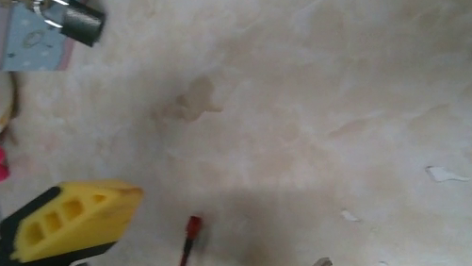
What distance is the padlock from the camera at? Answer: 30.6 cm
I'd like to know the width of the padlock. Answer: 3.0 cm
